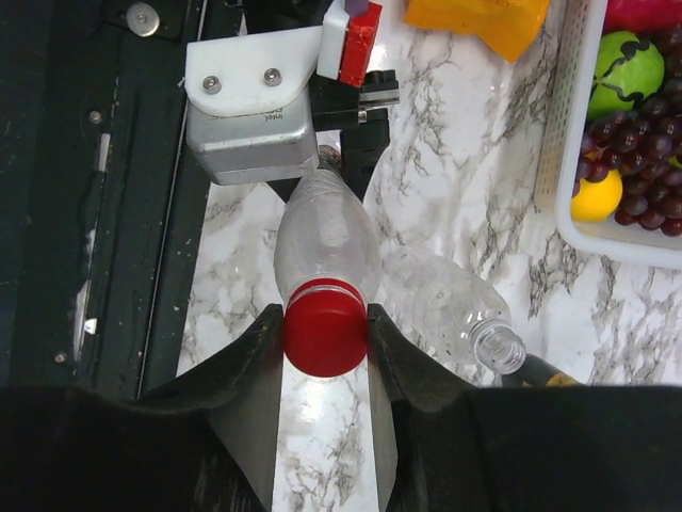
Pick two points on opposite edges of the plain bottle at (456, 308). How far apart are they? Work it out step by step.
True span ≈ 6.2 cm
Edge pixels: (424, 337), (487, 282)
Span in pixels = √((487 − 424)² + (337 − 282)²) = 84 px
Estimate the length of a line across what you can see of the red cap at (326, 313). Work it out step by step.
True span ≈ 3.5 cm
Edge pixels: (326, 278), (326, 377)
Span in pixels = 377 − 278 = 99 px
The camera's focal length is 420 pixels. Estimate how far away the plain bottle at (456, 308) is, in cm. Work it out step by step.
Distance from the camera = focal length × true span / span in pixels = 420 × 6.2 / 84 = 31.0 cm
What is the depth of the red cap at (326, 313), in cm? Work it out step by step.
Distance from the camera = focal length × true span / span in pixels = 420 × 3.5 / 99 = 14.8 cm
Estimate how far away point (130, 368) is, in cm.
43.4
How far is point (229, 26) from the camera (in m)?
0.41
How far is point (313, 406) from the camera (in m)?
0.46
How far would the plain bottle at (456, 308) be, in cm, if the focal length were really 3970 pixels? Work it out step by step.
Distance from the camera = focal length × true span / span in pixels = 3970 × 6.2 / 84 = 293.0 cm
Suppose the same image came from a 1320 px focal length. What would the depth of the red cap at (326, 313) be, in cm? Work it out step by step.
Distance from the camera = focal length × true span / span in pixels = 1320 × 3.5 / 99 = 46.7 cm
